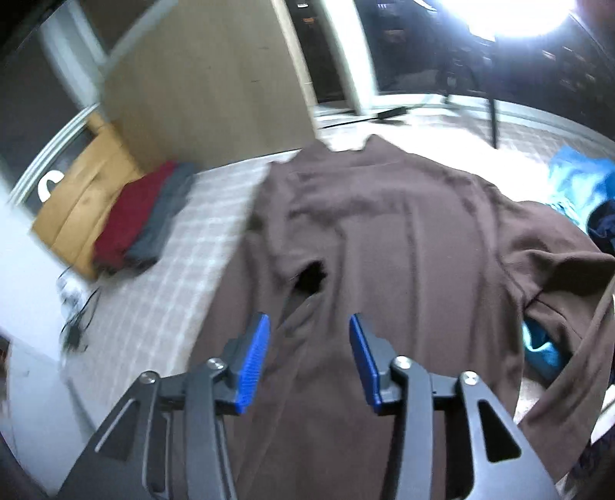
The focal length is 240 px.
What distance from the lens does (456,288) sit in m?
0.163

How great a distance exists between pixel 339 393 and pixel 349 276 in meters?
0.100

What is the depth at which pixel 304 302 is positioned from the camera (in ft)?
0.676

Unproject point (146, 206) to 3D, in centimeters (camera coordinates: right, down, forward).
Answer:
(-30.3, -9.4, 36.4)

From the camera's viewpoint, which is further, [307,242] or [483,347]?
[307,242]

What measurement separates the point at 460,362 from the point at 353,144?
0.339 m

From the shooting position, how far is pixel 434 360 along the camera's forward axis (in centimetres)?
14.5

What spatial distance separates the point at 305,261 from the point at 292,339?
0.072 m

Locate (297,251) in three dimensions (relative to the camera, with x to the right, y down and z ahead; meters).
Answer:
(-0.010, -0.005, 0.236)

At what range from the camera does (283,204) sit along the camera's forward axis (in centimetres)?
27.7

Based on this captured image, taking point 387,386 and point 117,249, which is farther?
point 117,249

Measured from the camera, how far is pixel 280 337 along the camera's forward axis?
0.199 m

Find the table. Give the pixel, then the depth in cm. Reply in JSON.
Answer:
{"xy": [185, 269], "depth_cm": 30.7}

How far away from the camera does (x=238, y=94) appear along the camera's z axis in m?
0.318

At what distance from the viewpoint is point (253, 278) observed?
235 millimetres

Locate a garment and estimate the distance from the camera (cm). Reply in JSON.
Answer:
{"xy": [384, 239], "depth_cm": 21.4}

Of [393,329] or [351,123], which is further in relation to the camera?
[351,123]

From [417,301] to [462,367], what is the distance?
0.066 m

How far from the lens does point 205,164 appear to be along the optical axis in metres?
0.449
